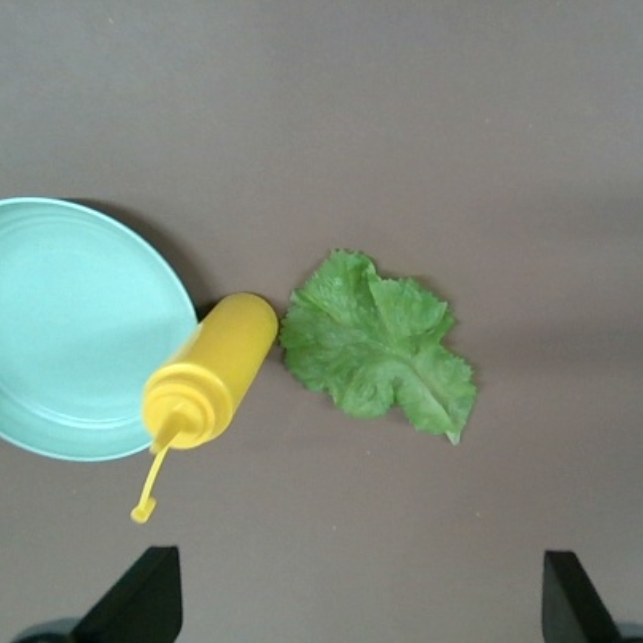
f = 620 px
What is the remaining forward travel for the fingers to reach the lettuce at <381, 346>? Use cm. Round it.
29 cm

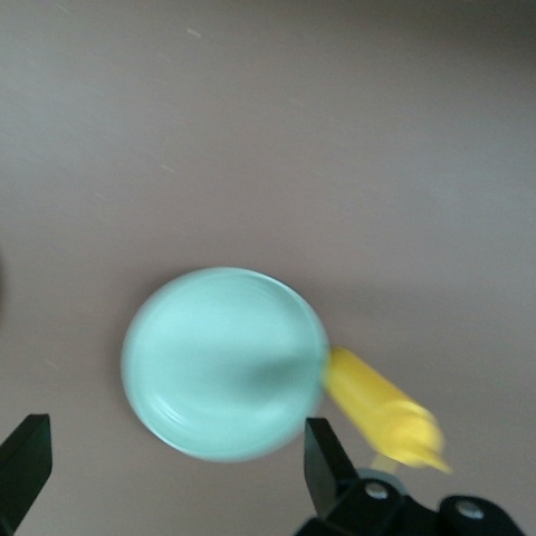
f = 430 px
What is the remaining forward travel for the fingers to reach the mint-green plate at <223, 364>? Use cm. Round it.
28 cm

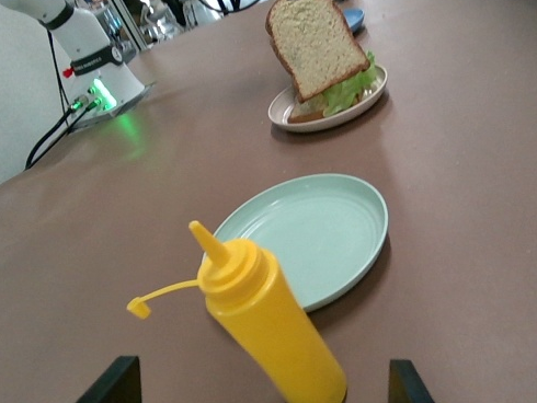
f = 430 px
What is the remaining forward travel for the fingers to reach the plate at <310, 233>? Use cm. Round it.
29 cm

